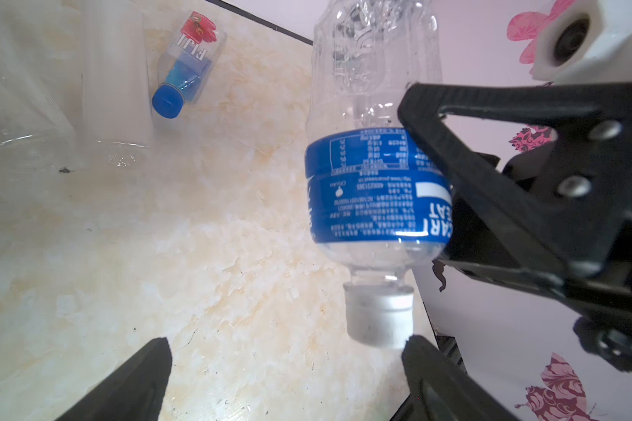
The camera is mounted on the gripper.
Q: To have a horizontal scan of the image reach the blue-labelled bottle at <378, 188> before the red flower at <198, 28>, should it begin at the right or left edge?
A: right
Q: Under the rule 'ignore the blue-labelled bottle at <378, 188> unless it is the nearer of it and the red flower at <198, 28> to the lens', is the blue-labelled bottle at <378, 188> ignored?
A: no
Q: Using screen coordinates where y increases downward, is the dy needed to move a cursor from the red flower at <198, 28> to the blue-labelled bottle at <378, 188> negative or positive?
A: positive
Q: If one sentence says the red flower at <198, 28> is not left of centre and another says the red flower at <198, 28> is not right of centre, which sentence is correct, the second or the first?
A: the second
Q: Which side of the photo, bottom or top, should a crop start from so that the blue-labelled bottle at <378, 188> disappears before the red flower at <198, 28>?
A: bottom
